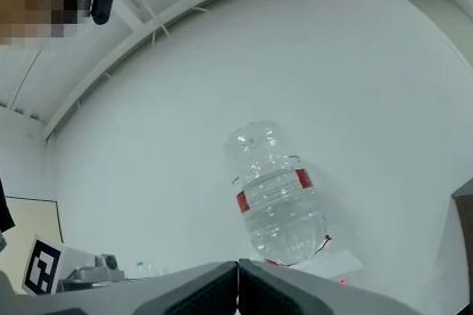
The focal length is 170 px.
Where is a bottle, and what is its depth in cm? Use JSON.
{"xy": [279, 206], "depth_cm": 45.0}
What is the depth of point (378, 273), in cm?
52.9
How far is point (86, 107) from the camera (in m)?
1.383
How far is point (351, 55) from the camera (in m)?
0.727
